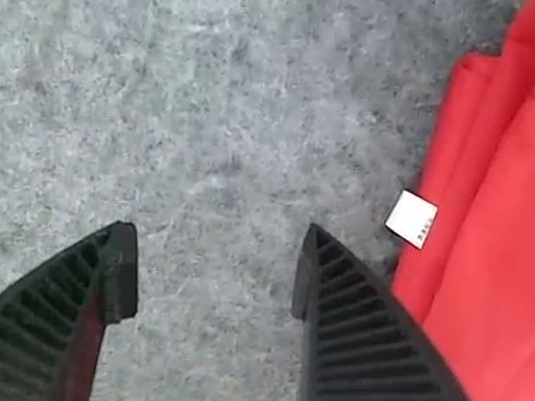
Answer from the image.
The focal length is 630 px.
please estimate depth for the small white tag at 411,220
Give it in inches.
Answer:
8.4 in
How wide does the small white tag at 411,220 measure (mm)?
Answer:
14 mm
